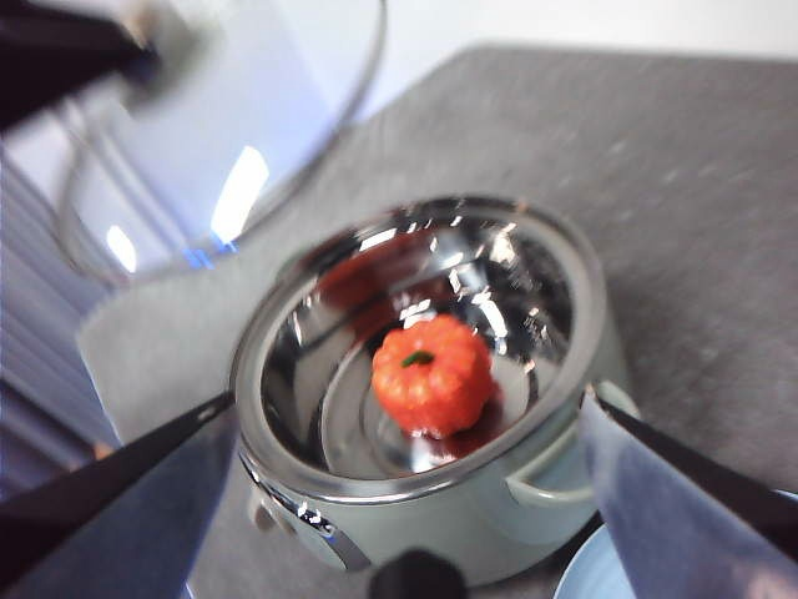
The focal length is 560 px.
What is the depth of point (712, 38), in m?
0.661
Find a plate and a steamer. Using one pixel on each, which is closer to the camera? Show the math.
Plate: at (592, 578), depth ~ 32.3 cm
Steamer: at (430, 530), depth ~ 27.7 cm
Compare the depths: 27.7 < 32.3
Closer to the camera: steamer
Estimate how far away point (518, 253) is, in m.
0.390
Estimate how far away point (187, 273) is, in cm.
75.6
